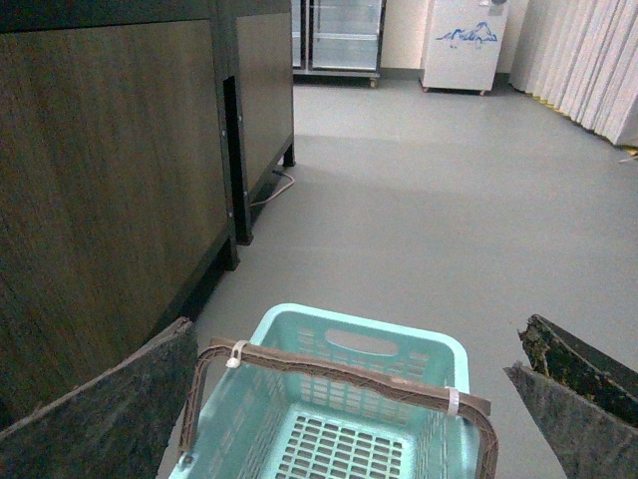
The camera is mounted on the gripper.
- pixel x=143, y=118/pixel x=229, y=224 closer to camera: Pixel x=143, y=118.
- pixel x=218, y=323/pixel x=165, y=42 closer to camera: Pixel x=165, y=42.
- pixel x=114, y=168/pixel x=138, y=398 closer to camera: Pixel x=138, y=398.
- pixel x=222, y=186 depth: 92.5 cm.
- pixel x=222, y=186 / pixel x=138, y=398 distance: 88.5 cm.
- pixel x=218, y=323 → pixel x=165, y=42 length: 53.9 cm.
